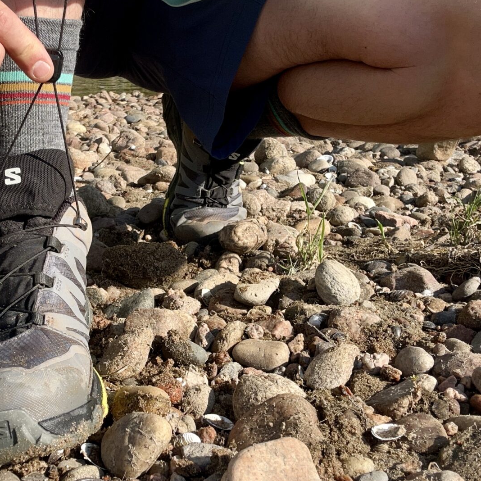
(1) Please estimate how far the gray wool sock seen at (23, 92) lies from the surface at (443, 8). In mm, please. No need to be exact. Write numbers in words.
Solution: Three hundred thirty-three millimetres
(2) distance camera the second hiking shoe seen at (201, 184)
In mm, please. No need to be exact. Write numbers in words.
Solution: Nine hundred ninety-seven millimetres
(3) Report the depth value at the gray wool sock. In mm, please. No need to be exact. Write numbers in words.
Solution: Seven hundred three millimetres
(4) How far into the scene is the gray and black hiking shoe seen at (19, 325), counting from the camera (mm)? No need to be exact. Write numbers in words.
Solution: Six hundred fifty-seven millimetres
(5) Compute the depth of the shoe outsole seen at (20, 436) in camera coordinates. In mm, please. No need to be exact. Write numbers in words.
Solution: Five hundred ninety-six millimetres
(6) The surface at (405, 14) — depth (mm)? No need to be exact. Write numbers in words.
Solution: Seven hundred eighty millimetres
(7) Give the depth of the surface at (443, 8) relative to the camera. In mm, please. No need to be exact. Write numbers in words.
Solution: Seven hundred seventy-three millimetres
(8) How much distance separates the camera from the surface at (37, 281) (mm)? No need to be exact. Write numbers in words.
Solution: Six hundred eighty-four millimetres
